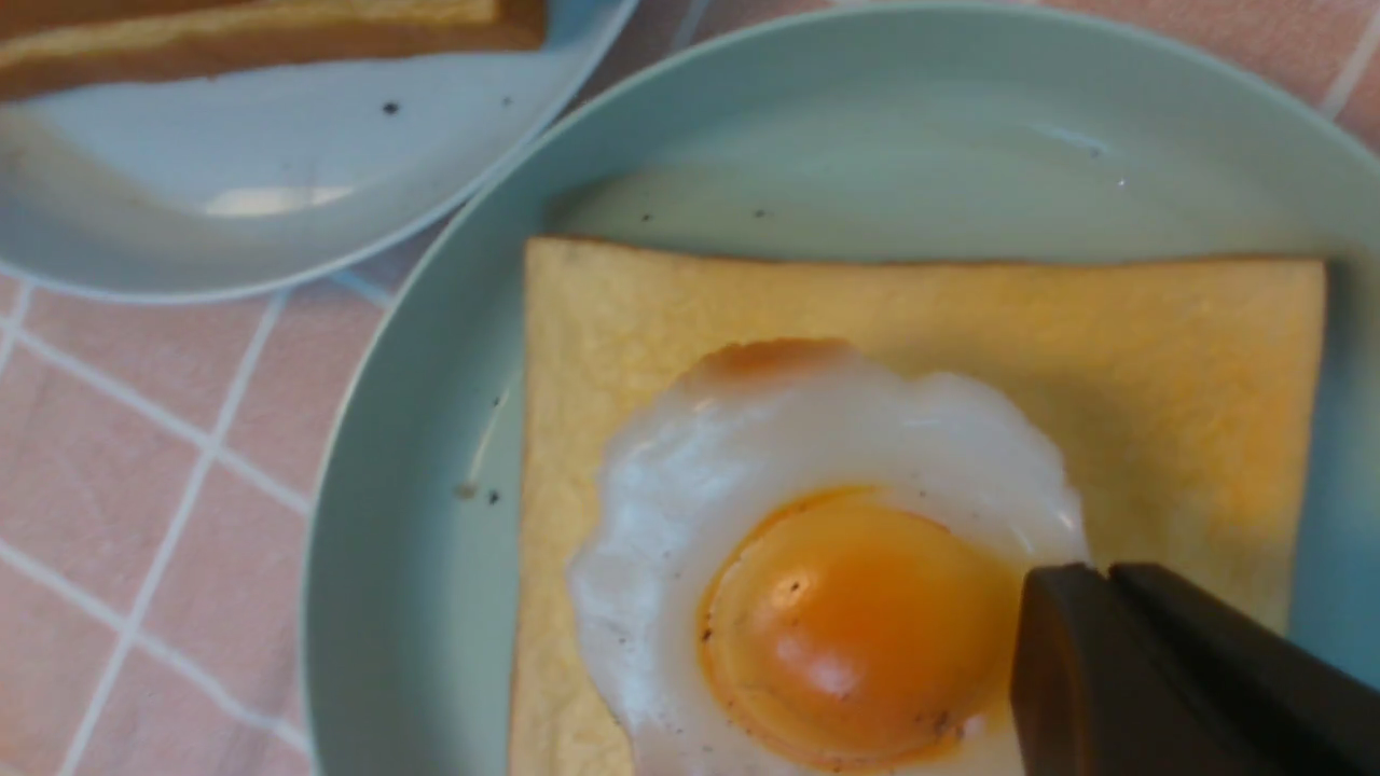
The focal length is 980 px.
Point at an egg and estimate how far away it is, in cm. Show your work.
Position in the image: (841, 499)
Edge pixels: (573, 558), (1086, 558)
Size in the image = 1086 − 573 = 513 px
Real size ≈ 6.3 cm
Distance = focal length × real size ÷ size in the image = 980 × 6.3 ÷ 513 = 12.0 cm
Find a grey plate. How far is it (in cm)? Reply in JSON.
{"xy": [927, 130], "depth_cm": 17.0}
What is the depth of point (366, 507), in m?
0.171
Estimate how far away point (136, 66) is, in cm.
19.2
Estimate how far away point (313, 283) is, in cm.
19.4
